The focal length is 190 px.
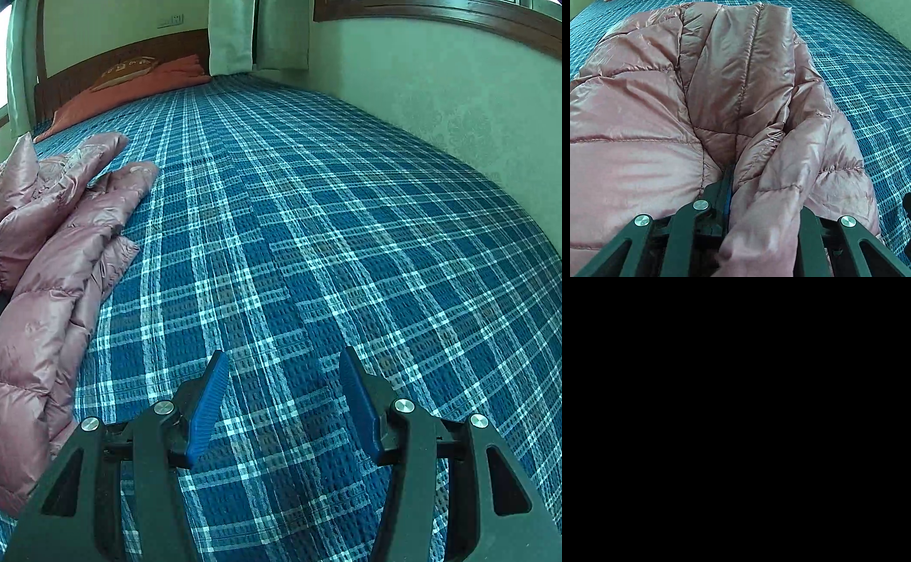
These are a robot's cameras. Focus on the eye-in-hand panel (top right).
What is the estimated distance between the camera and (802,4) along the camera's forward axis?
49.5 cm

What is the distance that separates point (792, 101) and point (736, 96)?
4.2 cm

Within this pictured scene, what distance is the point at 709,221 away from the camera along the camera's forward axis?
7.3 centimetres

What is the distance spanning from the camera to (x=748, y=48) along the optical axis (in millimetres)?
138

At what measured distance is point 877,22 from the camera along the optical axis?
1.614 ft

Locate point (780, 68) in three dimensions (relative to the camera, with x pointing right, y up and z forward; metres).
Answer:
(0.030, 0.051, 0.132)

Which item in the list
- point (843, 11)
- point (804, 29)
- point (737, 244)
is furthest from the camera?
point (843, 11)

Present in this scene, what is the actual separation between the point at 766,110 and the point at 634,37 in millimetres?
138

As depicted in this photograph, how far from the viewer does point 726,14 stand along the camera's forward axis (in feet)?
0.490

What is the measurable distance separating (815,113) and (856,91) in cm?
19.5

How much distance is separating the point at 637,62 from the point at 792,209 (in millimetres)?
158

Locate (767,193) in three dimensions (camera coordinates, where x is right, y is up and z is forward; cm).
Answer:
(1.1, -2.3, 7.6)

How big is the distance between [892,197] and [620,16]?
2.770 feet

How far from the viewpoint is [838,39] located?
34.6 centimetres

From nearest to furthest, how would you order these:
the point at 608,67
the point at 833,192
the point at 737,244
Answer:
the point at 737,244
the point at 833,192
the point at 608,67

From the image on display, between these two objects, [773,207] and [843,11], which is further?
[843,11]

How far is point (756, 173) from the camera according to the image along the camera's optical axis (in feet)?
0.310

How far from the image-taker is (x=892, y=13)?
0.408 m

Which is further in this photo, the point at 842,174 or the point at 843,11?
the point at 843,11

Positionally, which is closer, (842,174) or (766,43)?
(842,174)

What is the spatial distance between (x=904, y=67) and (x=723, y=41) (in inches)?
17.86

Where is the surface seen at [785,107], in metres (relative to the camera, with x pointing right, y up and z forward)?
(0.029, 0.020, 0.121)

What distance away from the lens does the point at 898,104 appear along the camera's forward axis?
0.236 metres
